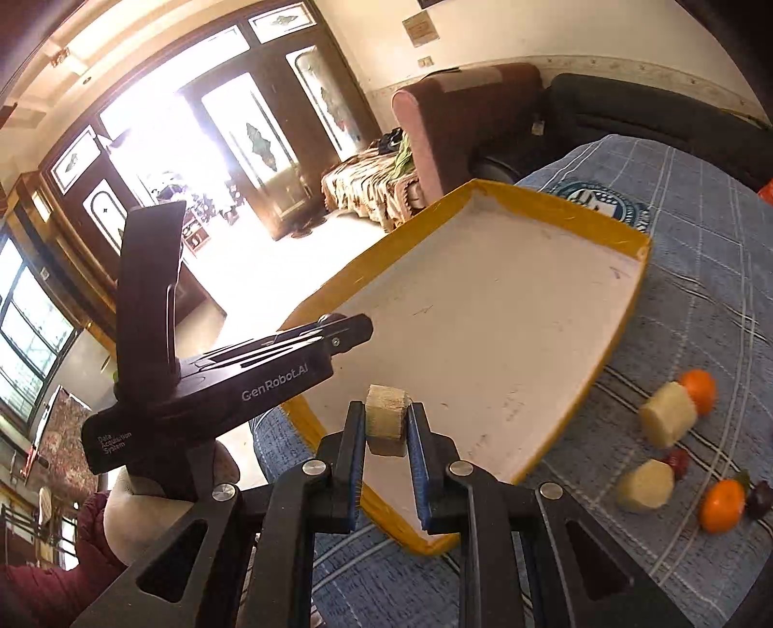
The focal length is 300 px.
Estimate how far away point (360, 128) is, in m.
2.650
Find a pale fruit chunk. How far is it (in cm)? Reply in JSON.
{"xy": [385, 419], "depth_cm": 11.0}
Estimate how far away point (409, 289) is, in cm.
28.6
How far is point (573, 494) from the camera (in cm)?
13.1
